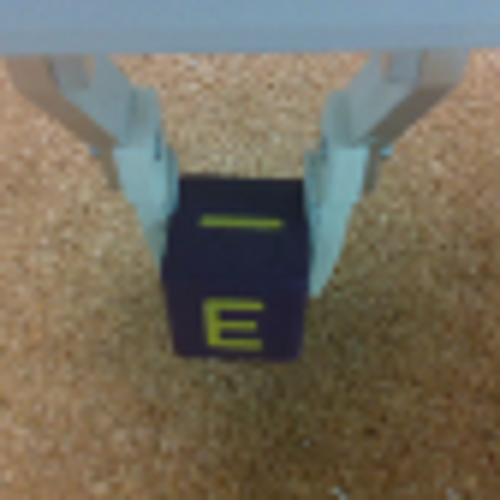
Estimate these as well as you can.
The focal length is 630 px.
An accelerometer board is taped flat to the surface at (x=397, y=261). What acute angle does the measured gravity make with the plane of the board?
90 deg.
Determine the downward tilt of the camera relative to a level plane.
60 deg.
